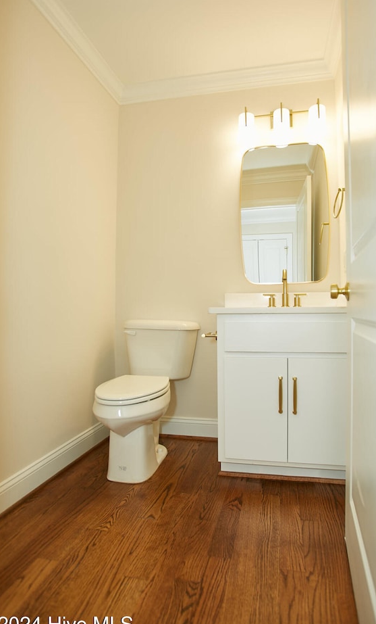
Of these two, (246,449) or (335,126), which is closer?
(246,449)

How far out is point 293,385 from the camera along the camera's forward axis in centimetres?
183

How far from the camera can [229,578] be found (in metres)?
1.22

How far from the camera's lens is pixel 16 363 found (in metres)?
1.70

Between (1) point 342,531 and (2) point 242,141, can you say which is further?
(2) point 242,141

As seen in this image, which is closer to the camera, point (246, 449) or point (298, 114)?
point (246, 449)

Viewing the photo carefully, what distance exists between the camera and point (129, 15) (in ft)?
6.37

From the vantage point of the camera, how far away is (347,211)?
121 centimetres

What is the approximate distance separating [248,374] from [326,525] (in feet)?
2.23

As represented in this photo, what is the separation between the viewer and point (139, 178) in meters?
2.60

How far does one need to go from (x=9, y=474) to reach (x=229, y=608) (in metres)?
1.02

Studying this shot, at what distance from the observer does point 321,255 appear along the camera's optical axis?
7.47ft

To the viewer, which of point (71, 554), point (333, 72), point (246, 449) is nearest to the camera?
point (71, 554)

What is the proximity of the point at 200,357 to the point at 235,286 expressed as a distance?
1.64ft

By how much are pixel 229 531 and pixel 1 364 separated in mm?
1095

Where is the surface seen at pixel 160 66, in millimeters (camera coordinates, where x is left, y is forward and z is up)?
(165, 2360, 1503)

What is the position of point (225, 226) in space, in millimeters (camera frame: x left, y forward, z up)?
(-239, 2457, 538)

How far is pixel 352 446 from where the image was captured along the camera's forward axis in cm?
113

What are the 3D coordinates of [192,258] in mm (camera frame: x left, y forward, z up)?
(-27, 2503, 343)

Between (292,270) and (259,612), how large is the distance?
66.1 inches

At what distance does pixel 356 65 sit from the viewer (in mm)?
976

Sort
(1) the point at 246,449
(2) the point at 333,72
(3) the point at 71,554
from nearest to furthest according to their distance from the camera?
(3) the point at 71,554, (1) the point at 246,449, (2) the point at 333,72

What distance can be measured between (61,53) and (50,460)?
2028 mm
